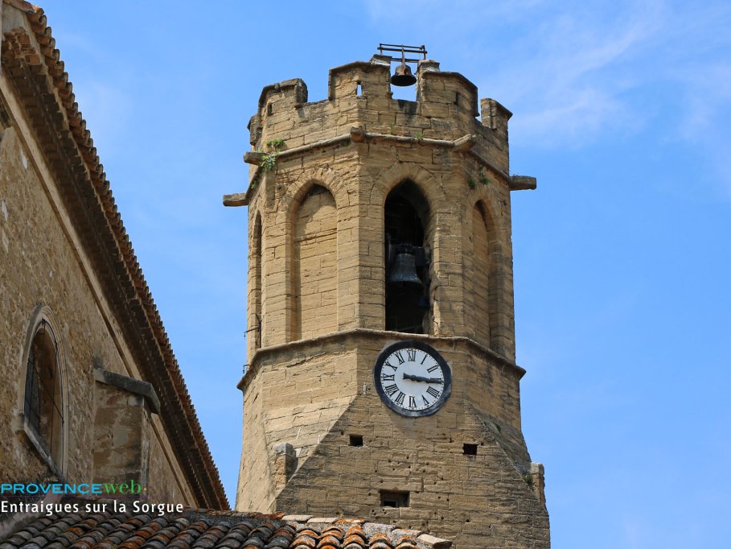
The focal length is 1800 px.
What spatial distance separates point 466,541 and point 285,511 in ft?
7.55

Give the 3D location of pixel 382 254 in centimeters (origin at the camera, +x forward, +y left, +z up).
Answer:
(2425, -23, 27)

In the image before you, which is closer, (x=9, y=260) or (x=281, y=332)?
(x=9, y=260)

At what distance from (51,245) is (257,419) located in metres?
10.2

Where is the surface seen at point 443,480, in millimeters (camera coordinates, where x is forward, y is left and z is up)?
(23012, -997, -2636)

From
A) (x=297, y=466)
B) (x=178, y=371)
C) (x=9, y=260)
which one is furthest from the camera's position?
(x=297, y=466)

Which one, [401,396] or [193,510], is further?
[401,396]

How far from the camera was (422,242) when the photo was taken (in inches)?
985

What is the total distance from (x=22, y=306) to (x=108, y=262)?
3.03m

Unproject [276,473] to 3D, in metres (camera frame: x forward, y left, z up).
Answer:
(23.00, 1.14, -2.54)

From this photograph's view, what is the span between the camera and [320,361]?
23.8 meters

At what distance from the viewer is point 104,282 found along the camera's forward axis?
16.6m

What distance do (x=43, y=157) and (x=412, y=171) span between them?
35.9ft

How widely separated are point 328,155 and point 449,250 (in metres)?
2.21

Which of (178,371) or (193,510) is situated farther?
(178,371)

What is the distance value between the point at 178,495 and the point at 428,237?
5956 millimetres

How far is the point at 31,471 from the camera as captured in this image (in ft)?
43.7

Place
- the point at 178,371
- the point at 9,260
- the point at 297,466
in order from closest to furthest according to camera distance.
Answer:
1. the point at 9,260
2. the point at 178,371
3. the point at 297,466

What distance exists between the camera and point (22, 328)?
43.6 feet

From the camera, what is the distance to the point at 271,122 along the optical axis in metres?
25.7

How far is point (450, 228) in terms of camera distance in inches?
964

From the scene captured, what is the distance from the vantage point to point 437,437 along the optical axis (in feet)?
76.4

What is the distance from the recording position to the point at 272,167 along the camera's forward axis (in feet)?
83.4
